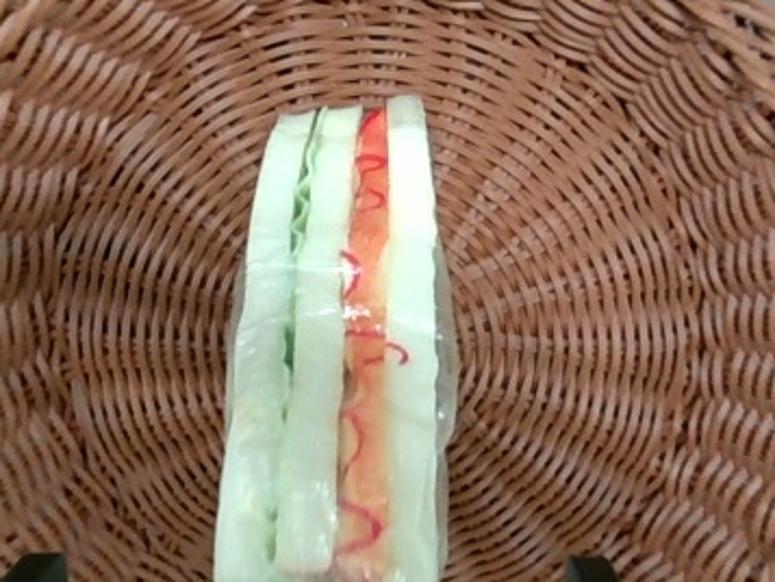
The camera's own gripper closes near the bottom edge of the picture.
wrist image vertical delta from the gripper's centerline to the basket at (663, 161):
Up by 7.8 cm
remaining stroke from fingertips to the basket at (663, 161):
12.6 cm
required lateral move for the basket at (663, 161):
Right
